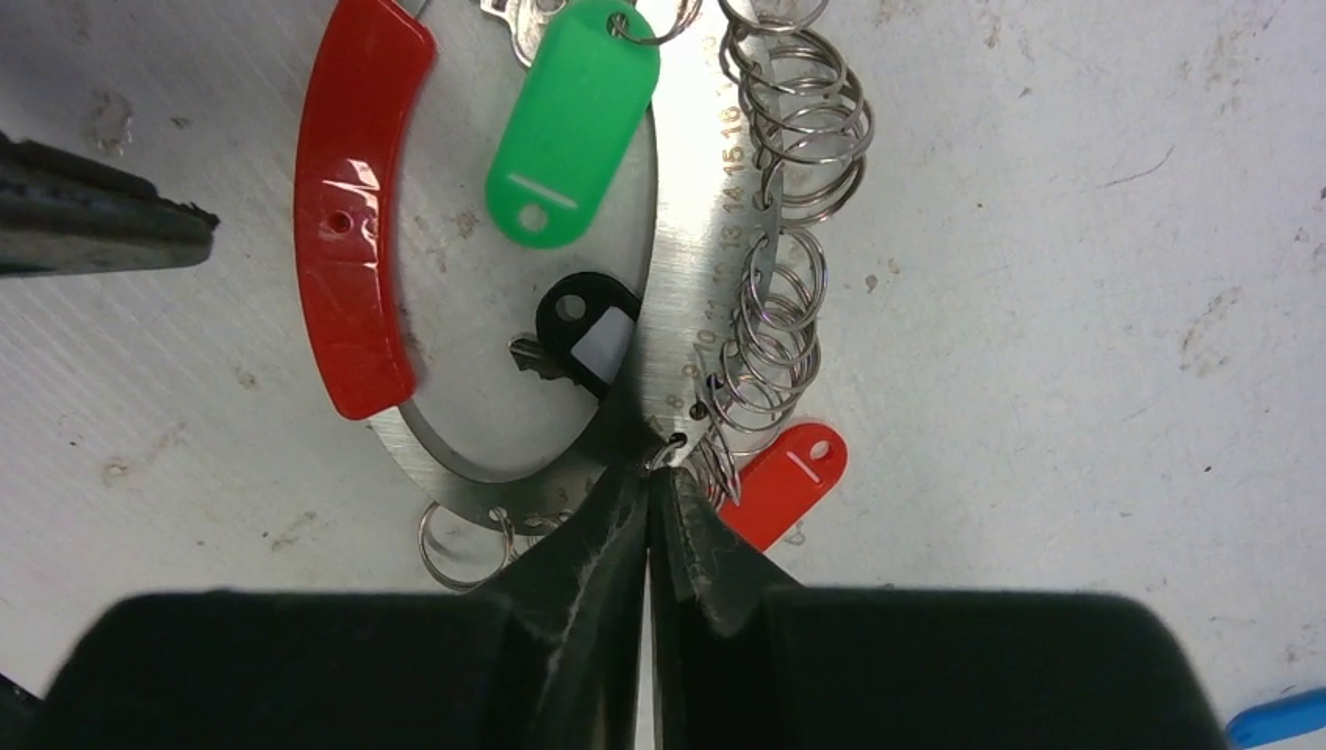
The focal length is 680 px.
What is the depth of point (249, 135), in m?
0.123
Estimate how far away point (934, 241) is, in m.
0.156
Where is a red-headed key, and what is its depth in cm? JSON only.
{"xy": [793, 472], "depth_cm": 17.2}
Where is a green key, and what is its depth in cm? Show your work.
Location: (591, 82)
Edge pixels: (519, 100), (627, 145)
Span in the image = sqrt((627 - 519)^2 + (145 - 100)^2) = 117 px
Actual span: about 2.1 cm
Depth = focal length * actual span / span in the image = 680 * 2.1 / 117 = 12.2 cm
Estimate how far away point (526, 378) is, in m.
0.152
